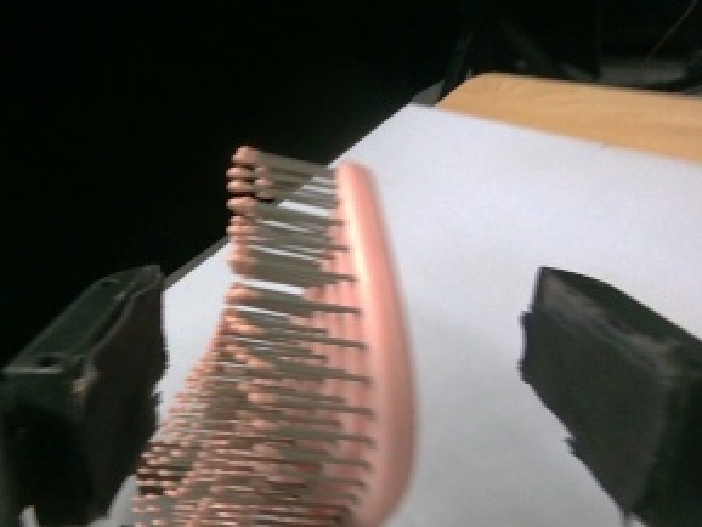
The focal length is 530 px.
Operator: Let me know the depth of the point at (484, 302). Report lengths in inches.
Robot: Roughly 13.0 inches.
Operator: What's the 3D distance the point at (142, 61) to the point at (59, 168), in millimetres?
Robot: Roughly 275 millimetres.
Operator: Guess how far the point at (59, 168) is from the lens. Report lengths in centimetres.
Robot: Roughly 101.9 centimetres.
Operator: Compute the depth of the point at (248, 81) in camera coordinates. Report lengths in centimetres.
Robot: Roughly 118.4 centimetres.
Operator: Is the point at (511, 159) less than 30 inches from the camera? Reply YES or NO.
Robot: YES.
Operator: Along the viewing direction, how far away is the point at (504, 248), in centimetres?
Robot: Roughly 35.6 centimetres.
